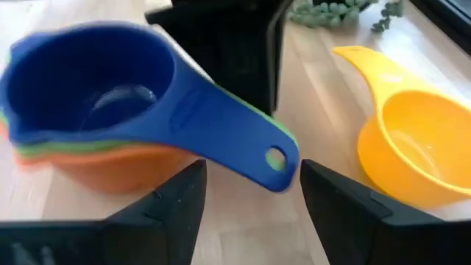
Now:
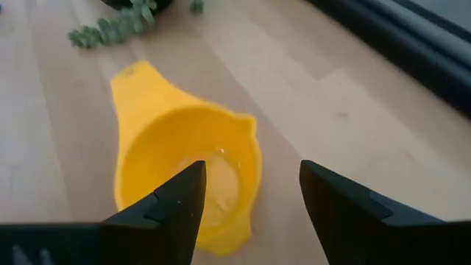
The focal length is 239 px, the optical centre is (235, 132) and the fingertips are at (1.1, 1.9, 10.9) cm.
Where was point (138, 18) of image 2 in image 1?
[340, 14]
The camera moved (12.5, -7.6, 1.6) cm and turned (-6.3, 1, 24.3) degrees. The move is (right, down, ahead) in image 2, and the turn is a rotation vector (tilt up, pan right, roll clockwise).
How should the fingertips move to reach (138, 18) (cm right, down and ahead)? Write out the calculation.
Same point in image 1: (340, 14)
Lens distortion: small
Without the rotation = (340, 14) rotated by (6.3, -1, -24.3) degrees = (275, -54)
Parallax in x = 275 − 138 = 137 px
Pixels from centre = 275 − 235 = 40 px
Depth = (focal length × move right − pixels from centre × move ahead) / parallax = (239 × 12.5 − 40 × 1.6) / 137 = (2987.5 − 64) / 137 = 2923.5 / 137 = 21.3 cm
Right of the camera = (x − centre x) × depth / focal length = (138 − 235) × 21.3 / 239 = -8.6 cm
Down from the camera = (y − centre y) × depth / focal length = (18 − 132) × 21.3 / 239 = -10.2 cm
From the fingertips = (right, down, depth) − fingertips = (-8.6, -10.2, 21.3) − (1.1, 1.9, 10.9) = (-9.7, -12.1, 10.4) cm
If I closed now, would that point be between the fingertips? no
